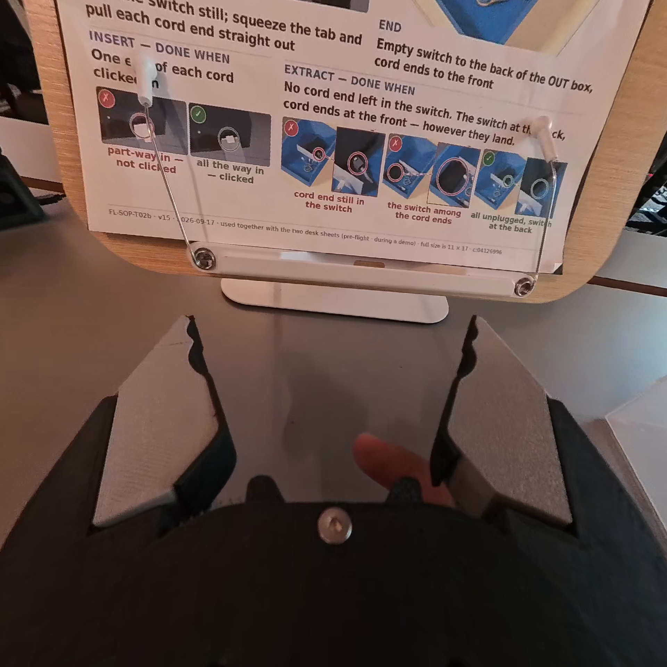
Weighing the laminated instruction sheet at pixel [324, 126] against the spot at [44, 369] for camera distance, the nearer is the laminated instruction sheet at pixel [324, 126].
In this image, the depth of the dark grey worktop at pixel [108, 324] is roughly 9 in.
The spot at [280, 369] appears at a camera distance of 9 in.
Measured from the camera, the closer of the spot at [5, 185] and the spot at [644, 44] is the spot at [644, 44].
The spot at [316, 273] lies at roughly 6 in from the camera.
